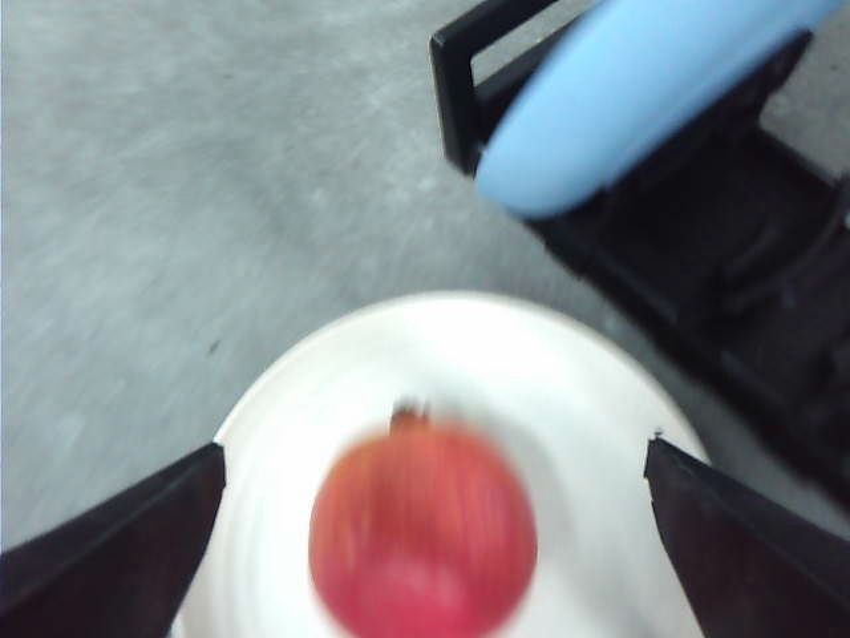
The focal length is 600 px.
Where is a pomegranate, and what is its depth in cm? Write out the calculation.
Location: (423, 537)
Edges: (311, 523), (533, 523)
Span in pixels = 533 - 311 = 222 px
Physical span ≈ 7.6 cm
Depth = focal length * physical span / span in pixels = 600 * 7.6 / 222 = 20.5 cm
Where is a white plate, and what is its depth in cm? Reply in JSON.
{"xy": [574, 411], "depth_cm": 25.7}
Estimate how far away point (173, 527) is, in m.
0.095
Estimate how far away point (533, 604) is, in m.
0.228
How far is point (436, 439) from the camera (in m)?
0.213
